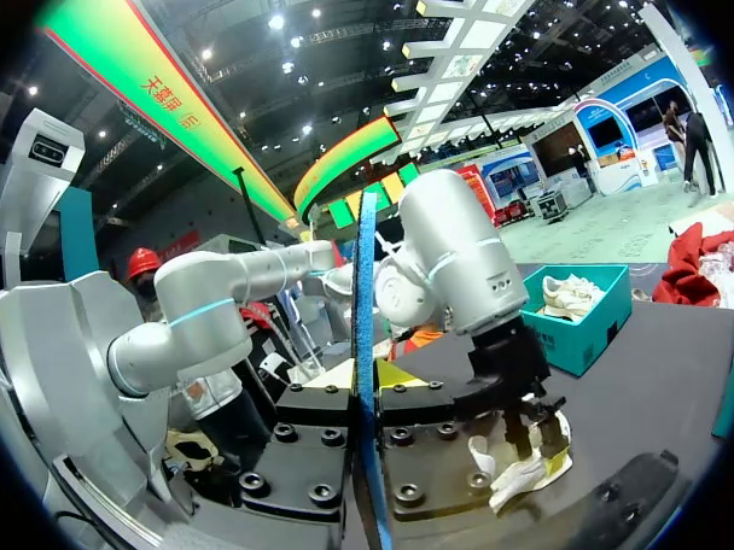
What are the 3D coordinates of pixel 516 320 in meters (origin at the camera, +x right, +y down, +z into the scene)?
(0.151, 0.047, 0.225)

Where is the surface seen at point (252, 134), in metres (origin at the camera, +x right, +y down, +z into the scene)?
(-3.157, -3.870, 5.793)

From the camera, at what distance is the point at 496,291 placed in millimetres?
220

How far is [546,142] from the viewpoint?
17.693 feet

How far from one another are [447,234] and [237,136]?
6.858 meters

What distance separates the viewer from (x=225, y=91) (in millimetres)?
4044

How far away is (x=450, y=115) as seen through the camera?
24.693 ft

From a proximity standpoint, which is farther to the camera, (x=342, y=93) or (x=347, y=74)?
(x=342, y=93)

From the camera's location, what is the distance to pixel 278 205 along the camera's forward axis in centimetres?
765.6

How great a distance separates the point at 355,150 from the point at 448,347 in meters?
7.581

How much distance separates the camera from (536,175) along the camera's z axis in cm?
647.1

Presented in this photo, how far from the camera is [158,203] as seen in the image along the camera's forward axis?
18.843ft

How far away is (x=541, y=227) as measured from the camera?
481.3 cm

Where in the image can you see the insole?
[555,464]

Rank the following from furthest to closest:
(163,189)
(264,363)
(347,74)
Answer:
(163,189) > (347,74) > (264,363)

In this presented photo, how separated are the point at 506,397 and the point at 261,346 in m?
2.289

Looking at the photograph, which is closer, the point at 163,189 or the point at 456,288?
the point at 456,288

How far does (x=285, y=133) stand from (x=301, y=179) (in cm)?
200.1
